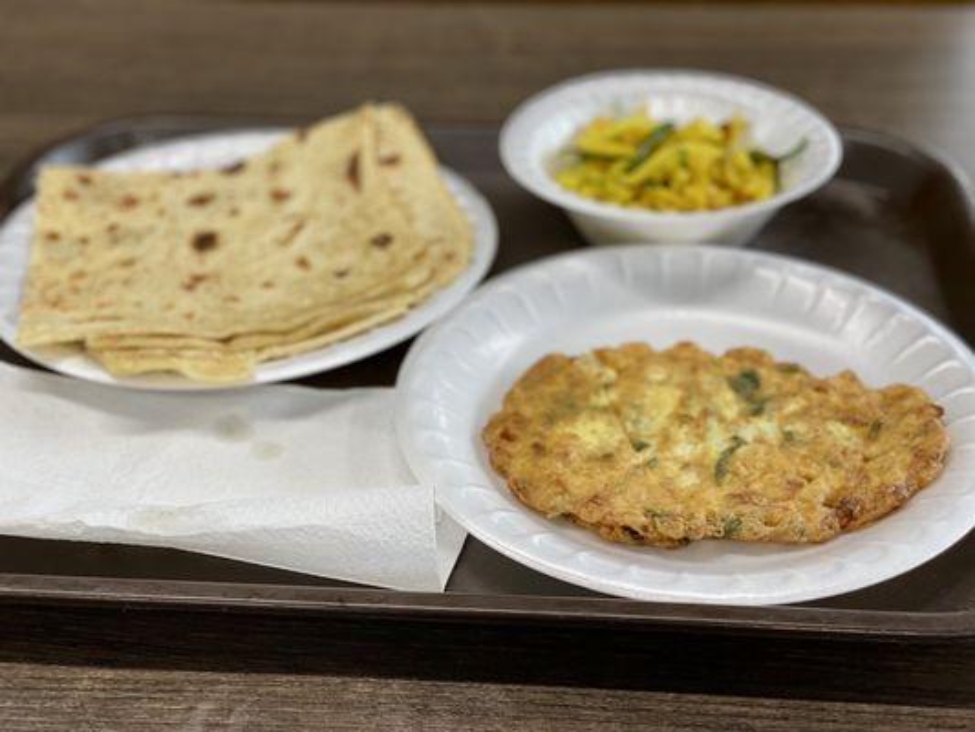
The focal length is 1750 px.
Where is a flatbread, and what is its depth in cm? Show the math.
Pixel: (242, 249)
Edge pixels: (26, 297), (458, 209)
Size in pixels = sqrt((458 - 26)^2 + (297 - 209)^2) = 441 px
Physical size: about 19.4 cm
Depth = focal length * physical size / size in pixels = 1750 * 19.4 / 441 = 77.0 cm
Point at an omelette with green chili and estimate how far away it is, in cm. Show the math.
Pixel: (710, 445)
Edge pixels: (483, 434), (944, 456)
Size in pixels = sqrt((944 - 483)^2 + (456 - 434)^2) = 462 px
Physical size: about 17.2 cm
Depth = focal length * physical size / size in pixels = 1750 * 17.2 / 462 = 65.2 cm
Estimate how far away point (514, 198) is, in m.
0.846
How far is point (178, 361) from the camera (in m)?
0.695
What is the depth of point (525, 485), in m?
0.641
